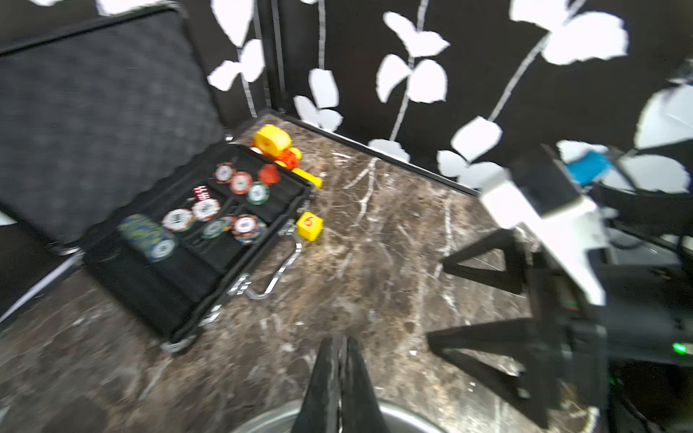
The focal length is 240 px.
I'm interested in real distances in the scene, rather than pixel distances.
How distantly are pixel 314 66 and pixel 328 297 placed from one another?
18.63 inches

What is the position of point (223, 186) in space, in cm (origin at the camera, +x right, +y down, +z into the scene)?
(-20.8, -3.8, 42.9)

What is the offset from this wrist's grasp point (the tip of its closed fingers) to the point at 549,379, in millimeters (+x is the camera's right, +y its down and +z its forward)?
(121, 42, 45)

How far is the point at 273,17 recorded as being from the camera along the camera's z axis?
1.693ft

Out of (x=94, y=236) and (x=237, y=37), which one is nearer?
(x=94, y=236)

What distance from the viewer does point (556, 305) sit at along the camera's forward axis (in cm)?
15.6

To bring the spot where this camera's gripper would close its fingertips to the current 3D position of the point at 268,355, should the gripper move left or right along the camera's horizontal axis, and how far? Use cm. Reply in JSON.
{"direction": "left", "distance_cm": 9.0}

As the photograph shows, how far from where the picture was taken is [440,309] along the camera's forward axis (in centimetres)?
36.2

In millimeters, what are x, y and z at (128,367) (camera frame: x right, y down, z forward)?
(-250, 174, 285)

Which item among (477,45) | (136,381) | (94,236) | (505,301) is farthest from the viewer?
(477,45)

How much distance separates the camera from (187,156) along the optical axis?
0.419m

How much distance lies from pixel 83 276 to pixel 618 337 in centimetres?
55.8

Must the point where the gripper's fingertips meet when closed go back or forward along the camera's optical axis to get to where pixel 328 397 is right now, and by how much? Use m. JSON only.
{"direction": "back", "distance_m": 0.032}

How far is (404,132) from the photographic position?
55.9 cm

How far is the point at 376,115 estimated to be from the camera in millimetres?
564

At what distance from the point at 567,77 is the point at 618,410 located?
43.2 centimetres

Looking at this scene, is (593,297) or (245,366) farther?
(245,366)

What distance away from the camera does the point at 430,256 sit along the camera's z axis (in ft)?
1.345

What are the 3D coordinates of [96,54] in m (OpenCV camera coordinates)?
(-0.291, -0.173, 0.287)

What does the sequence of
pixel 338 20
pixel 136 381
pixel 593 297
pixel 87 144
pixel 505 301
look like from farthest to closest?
pixel 338 20 > pixel 505 301 > pixel 87 144 > pixel 136 381 > pixel 593 297

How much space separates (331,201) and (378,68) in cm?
27.3

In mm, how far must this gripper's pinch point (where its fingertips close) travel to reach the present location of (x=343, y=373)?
23

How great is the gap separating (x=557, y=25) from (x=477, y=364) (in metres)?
0.452

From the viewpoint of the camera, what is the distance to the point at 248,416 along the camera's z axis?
27.0 centimetres

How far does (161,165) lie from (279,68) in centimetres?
35.3

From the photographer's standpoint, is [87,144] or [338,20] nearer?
[87,144]

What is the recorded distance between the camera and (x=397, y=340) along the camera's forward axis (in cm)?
33.2
